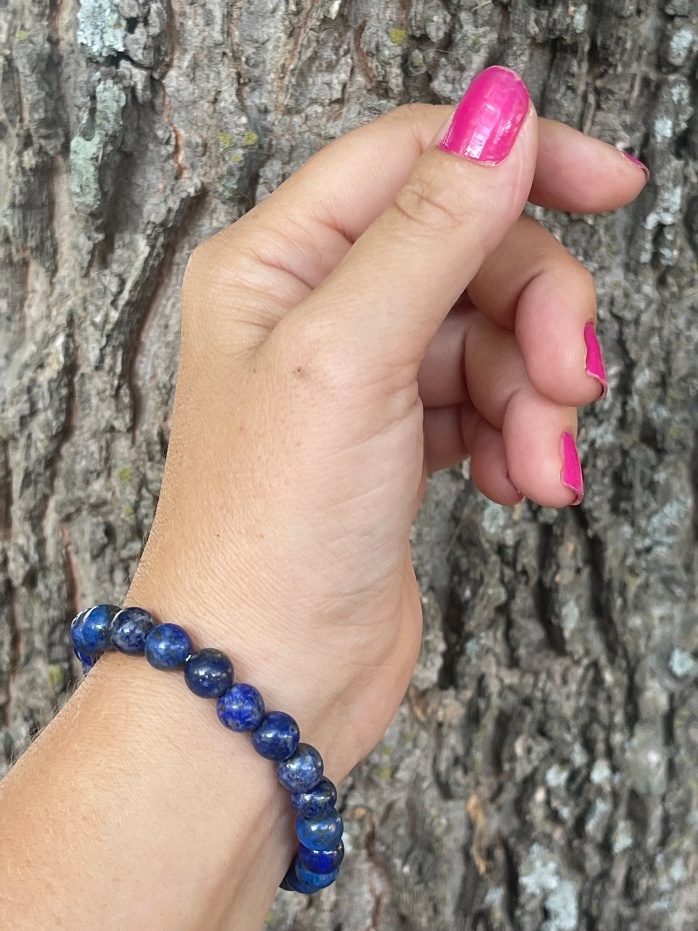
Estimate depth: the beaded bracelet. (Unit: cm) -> 20.1 centimetres.
